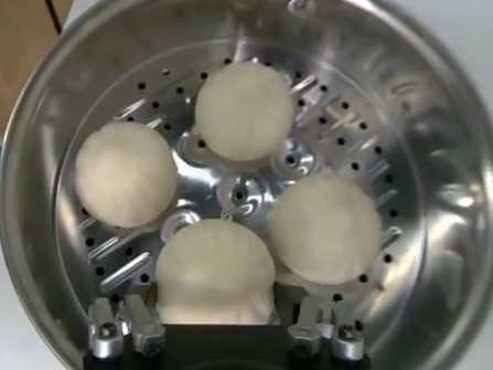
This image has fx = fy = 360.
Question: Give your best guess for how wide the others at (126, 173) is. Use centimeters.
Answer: 7.1

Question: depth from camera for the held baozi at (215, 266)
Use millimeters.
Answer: 233

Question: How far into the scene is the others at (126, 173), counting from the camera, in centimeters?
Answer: 23.9

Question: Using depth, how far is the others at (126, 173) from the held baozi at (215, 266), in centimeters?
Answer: 8.4

